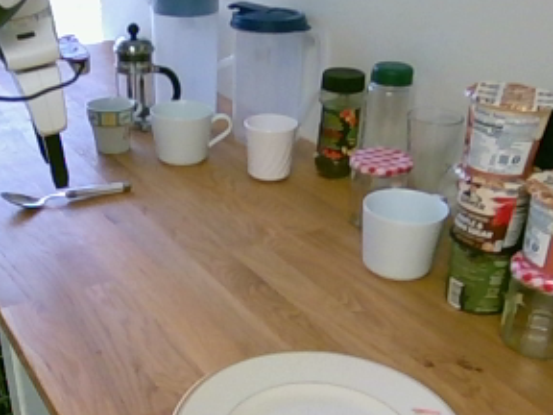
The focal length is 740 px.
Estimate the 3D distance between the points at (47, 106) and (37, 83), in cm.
2.8
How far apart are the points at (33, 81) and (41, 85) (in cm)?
0.9
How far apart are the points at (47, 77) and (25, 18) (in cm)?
7.4
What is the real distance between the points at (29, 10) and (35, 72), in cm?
7.2
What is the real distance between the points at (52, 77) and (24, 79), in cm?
3.3
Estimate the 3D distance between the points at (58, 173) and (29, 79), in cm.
14.7
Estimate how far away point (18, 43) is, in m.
0.85
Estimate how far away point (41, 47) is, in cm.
85.0
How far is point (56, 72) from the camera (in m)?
0.86
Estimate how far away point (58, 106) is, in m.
0.88
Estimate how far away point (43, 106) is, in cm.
87.0
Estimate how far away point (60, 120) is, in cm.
88.5
